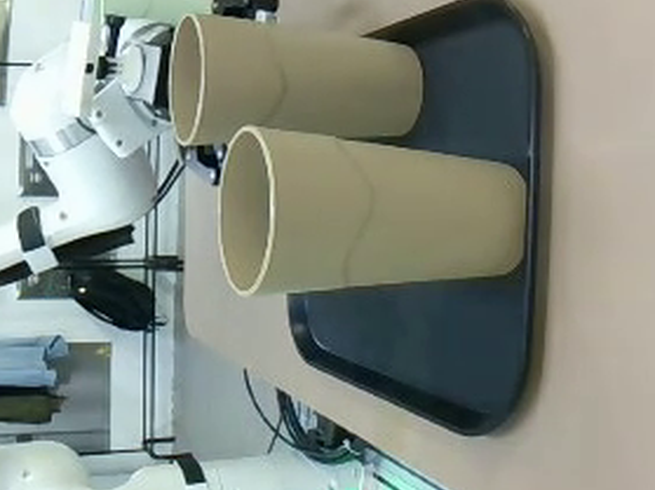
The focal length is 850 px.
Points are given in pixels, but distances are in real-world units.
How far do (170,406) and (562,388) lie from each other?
156.06 inches

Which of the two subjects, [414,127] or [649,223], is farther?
[414,127]

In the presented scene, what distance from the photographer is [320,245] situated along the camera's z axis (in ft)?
1.332

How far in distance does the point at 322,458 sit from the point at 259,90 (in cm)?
58.0

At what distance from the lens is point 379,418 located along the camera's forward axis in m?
0.626

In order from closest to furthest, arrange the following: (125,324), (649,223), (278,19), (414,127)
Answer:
(649,223) → (414,127) → (278,19) → (125,324)

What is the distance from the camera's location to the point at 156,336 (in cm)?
416.9

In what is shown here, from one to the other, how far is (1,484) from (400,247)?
65.4 cm

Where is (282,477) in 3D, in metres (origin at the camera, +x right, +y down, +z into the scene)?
(-0.050, 0.269, 0.966)

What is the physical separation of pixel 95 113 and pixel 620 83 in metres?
0.448

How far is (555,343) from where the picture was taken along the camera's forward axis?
1.473 feet

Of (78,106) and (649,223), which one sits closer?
(649,223)

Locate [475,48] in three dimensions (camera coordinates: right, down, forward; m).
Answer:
(0.092, -0.122, 0.514)

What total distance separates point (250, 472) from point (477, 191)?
24.17 inches

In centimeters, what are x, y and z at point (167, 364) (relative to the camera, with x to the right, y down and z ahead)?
(-79.8, 59.9, 421.0)

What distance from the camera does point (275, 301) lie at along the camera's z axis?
0.828 metres

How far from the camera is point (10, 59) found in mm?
3911

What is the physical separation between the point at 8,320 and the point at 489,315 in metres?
3.722

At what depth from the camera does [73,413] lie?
4.022m

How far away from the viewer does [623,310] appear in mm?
402

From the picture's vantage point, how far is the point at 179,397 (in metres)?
4.207

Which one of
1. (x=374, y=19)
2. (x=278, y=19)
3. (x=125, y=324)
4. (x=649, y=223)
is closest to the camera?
(x=649, y=223)

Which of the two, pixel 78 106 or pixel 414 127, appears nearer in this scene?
pixel 414 127
